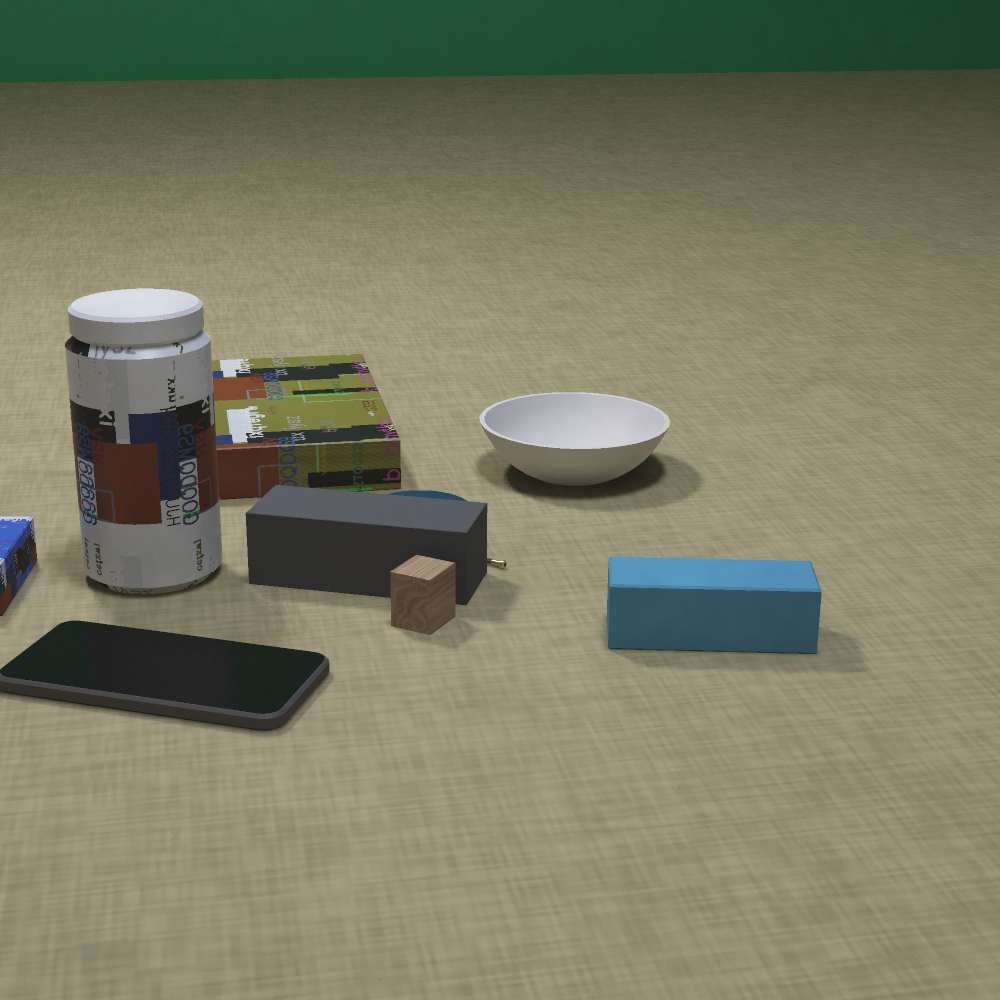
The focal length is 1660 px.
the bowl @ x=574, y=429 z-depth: 42.9 in
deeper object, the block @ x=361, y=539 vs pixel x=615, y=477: pixel x=615, y=477
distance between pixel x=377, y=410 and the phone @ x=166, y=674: 13.5 in
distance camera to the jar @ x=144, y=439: 32.7 in
